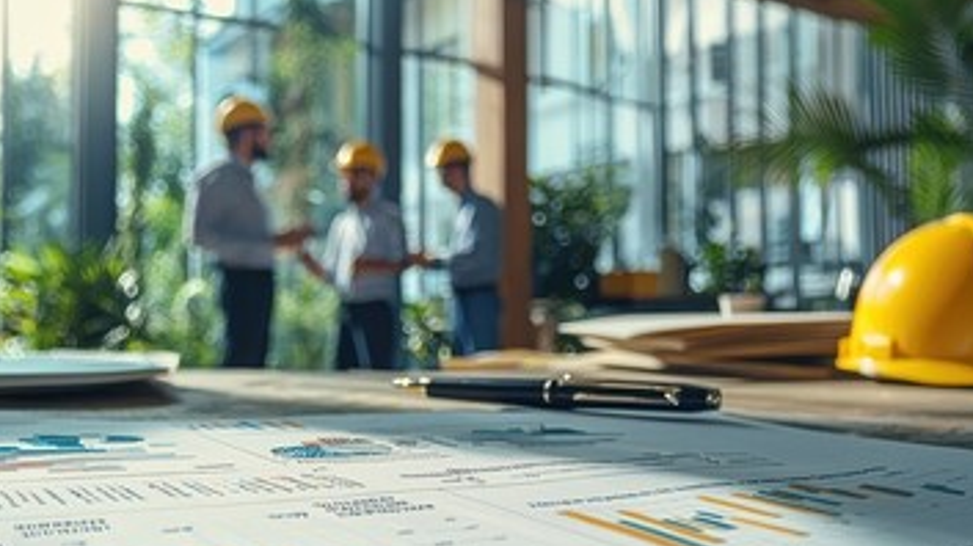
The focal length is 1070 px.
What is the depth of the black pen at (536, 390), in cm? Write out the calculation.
Edges: (399, 387), (721, 396)
Actual size parallel to the image plane ≈ 19.3 cm
Apparent size = √((721 − 399)² + (396 − 387)²) = 322 px
Depth = focal length × actual size / apparent size = 1070 × 19.3 / 322 = 64.1 cm
